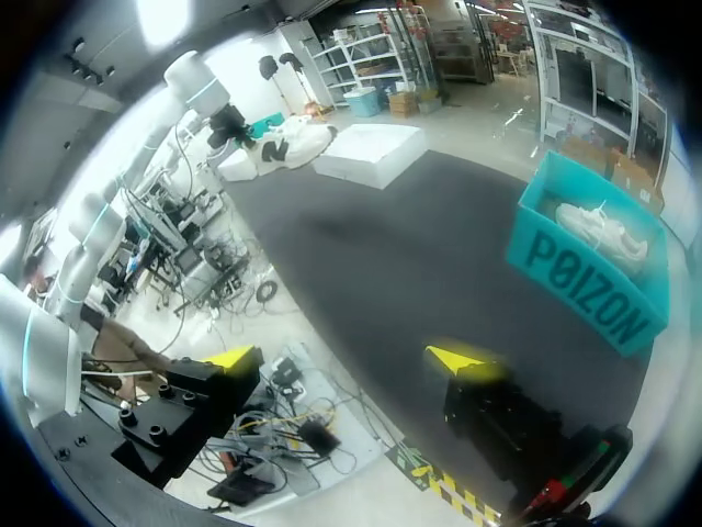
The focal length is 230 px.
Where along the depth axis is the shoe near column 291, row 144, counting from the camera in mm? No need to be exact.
491mm
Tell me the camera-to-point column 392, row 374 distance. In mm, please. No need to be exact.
380mm
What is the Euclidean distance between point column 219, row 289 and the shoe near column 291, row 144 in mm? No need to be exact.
1827mm
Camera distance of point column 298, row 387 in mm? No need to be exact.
1059mm
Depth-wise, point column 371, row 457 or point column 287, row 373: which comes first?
point column 371, row 457
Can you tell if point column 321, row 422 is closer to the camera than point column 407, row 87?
yes
